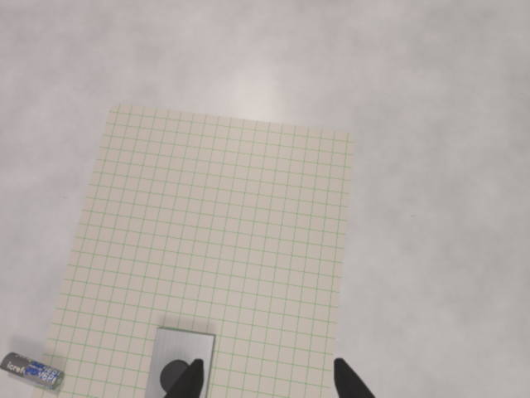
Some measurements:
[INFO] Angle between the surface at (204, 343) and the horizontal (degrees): 0
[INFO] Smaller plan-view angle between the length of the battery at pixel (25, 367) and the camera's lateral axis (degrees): 18
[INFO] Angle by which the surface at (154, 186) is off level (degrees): 0
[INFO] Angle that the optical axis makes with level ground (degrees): 77
